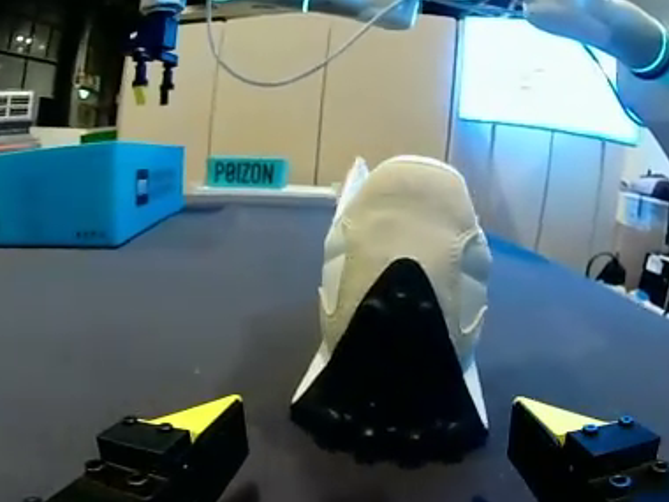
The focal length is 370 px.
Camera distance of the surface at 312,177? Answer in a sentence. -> From the look of it, the surface at 312,177 is 2.393 metres from the camera.
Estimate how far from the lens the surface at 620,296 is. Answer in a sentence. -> In camera coordinates, the surface at 620,296 has a depth of 0.359 metres.
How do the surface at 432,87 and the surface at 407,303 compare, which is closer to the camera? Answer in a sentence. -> The surface at 432,87 and the surface at 407,303 differ in depth, and the closer of them is the surface at 407,303.
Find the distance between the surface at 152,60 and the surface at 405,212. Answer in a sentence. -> A string stretched from the surface at 152,60 to the surface at 405,212 would measure 0.706 metres.
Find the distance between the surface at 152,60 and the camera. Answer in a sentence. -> Along the camera's viewing axis, the surface at 152,60 is 0.599 metres out.
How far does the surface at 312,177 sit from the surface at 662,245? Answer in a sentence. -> The surface at 662,245 and the surface at 312,177 are 2.568 metres apart.
